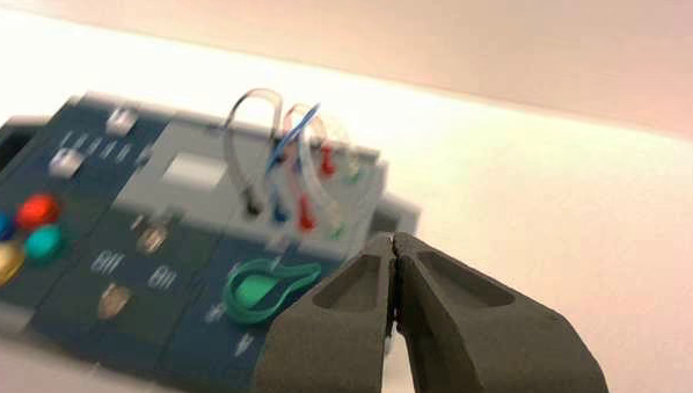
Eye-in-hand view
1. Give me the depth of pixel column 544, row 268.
Approximately 47 centimetres
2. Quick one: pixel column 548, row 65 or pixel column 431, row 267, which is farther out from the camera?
Pixel column 548, row 65
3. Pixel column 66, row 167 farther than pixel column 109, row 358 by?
Approximately 8 centimetres
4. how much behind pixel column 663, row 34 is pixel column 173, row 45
Approximately 19 centimetres
